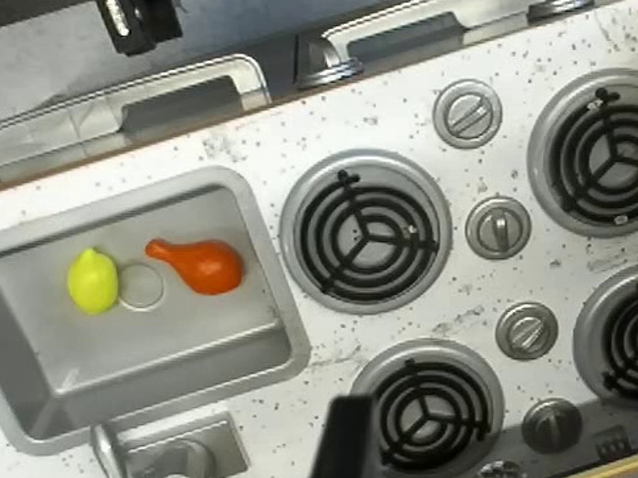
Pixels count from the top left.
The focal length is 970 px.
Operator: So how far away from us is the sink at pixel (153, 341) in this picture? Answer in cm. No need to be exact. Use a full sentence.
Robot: The image puts the sink at pixel (153, 341) at a depth of 85 cm.
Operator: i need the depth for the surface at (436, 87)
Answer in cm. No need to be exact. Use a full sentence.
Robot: The distance between the lens and the surface at (436, 87) is 75 cm.
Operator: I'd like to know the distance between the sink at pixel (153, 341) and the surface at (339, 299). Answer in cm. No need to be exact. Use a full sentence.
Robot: The 3D distance between the sink at pixel (153, 341) and the surface at (339, 299) comes to 17 cm.
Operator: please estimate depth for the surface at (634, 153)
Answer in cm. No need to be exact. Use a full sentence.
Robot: The distance between the camera and the surface at (634, 153) comes out to 75 cm.
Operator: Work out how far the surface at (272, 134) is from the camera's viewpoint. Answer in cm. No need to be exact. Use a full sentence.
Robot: The camera sees the surface at (272, 134) at a depth of 73 cm.
